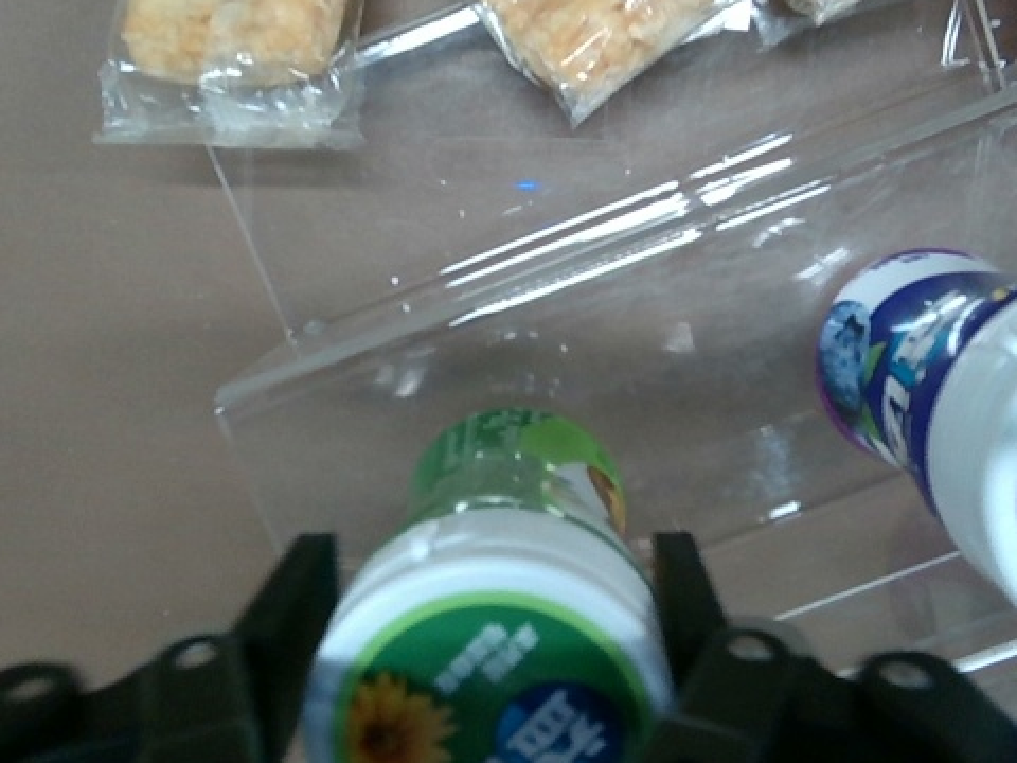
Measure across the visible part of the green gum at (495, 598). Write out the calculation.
Actual size ≈ 4.6 cm
Opposite edges: (340, 598), (653, 598)
Apparent size = 653 - 340 = 313 px
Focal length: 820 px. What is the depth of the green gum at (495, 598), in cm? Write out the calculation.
Distance = focal length · actual size / apparent size = 820 · 4.6 / 313 = 12.1 cm
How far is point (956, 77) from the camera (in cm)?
26.3
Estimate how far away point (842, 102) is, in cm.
26.8
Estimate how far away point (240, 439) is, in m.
0.200
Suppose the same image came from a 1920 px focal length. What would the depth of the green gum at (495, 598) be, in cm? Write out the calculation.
Distance = focal length · actual size / apparent size = 1920 · 4.6 / 313 = 28.2 cm
